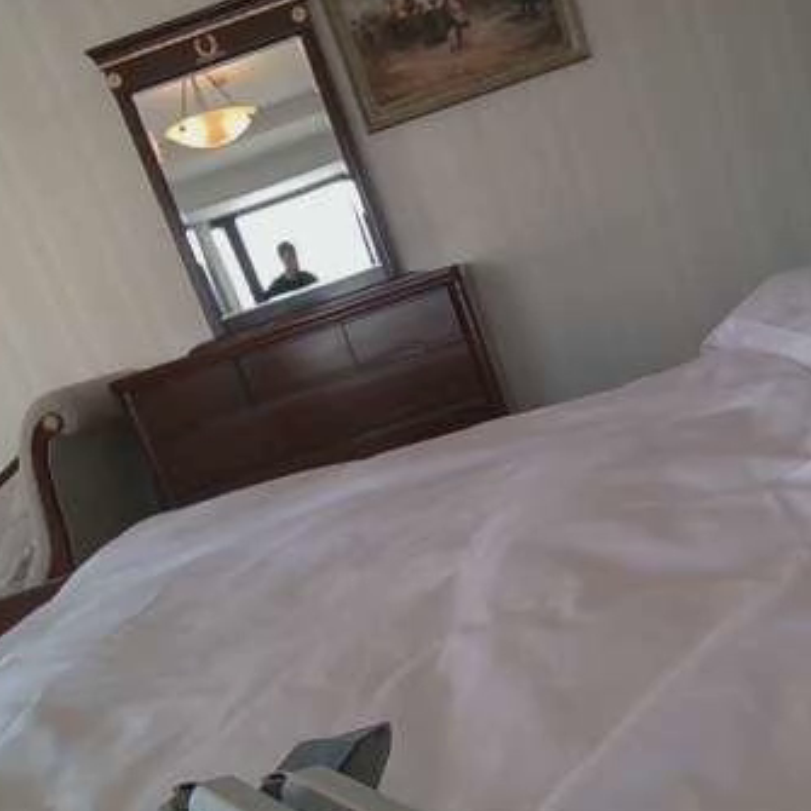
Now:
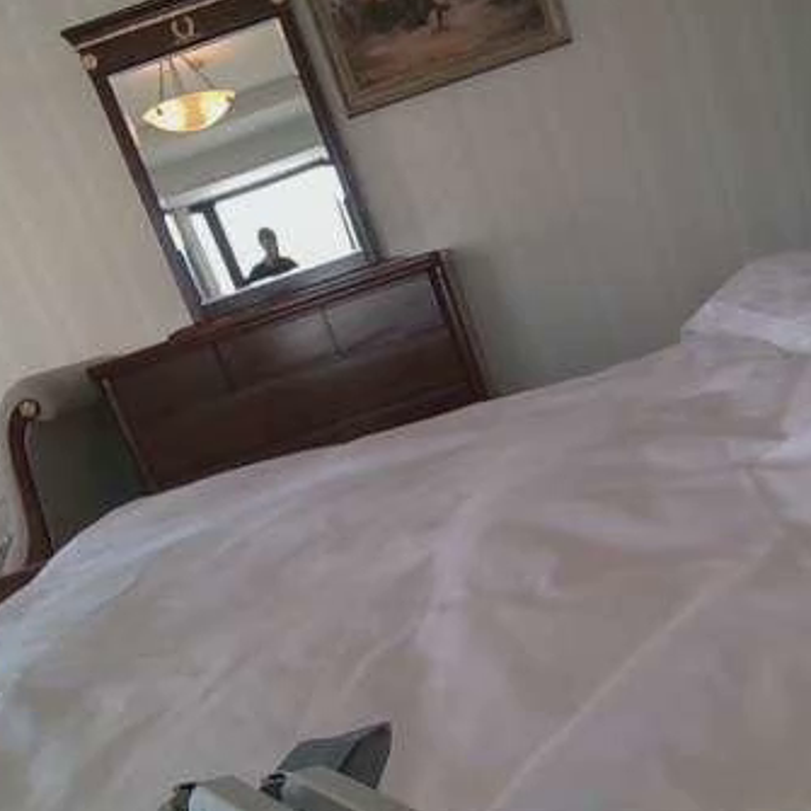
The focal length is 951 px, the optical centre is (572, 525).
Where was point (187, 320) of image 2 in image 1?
[207, 335]
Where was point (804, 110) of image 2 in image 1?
out of view
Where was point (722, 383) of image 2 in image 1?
[744, 400]
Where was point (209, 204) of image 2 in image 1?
[229, 219]
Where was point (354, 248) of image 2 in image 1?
[373, 262]
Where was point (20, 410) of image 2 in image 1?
[43, 424]
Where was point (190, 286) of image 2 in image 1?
[210, 301]
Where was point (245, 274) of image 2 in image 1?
[265, 289]
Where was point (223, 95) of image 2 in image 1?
[245, 112]
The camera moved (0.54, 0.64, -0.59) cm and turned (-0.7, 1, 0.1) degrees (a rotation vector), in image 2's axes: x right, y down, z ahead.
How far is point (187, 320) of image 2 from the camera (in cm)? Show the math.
Same point in image 1: (207, 335)
Lens distortion: small
Corrected for the turn = (207, 335) rotated by (0.7, -1, -0.1) degrees = (187, 322)
Shift in y = 322 - 320 = 2 px, too small to triangulate
Estimated depth ≈ 336.1 cm
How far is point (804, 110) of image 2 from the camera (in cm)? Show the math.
Same point in image 1: out of view, so can't triangulate
Estimated depth ≈ 326.7 cm
